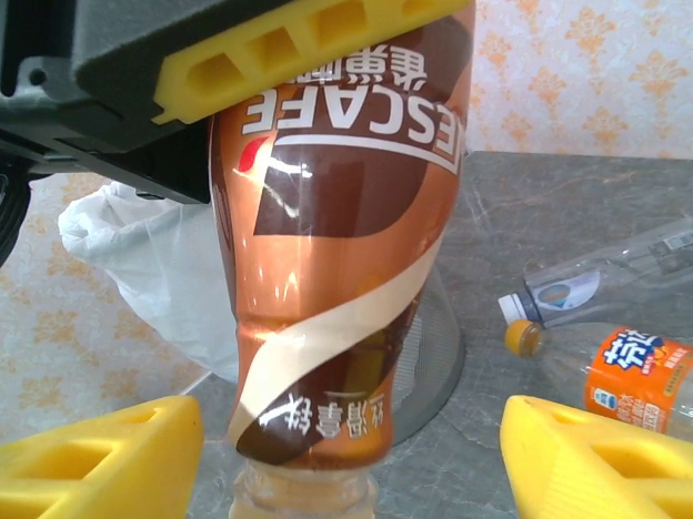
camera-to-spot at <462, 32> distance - 0.079 m
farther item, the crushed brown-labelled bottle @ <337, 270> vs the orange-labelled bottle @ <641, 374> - the orange-labelled bottle
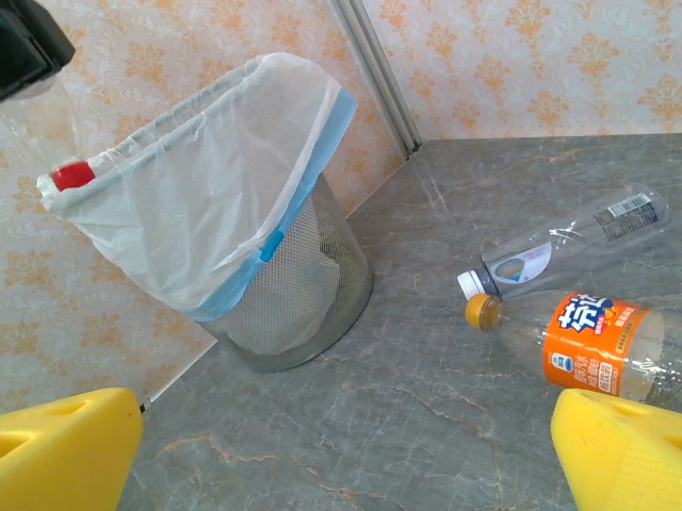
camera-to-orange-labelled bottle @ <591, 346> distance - 0.261 m
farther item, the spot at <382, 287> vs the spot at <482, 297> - the spot at <382, 287>
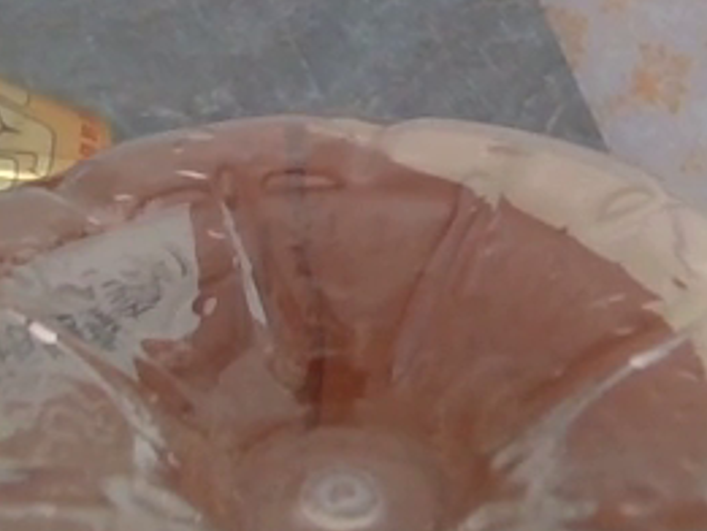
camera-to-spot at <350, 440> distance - 0.087 m
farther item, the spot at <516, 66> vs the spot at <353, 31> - the spot at <516, 66>
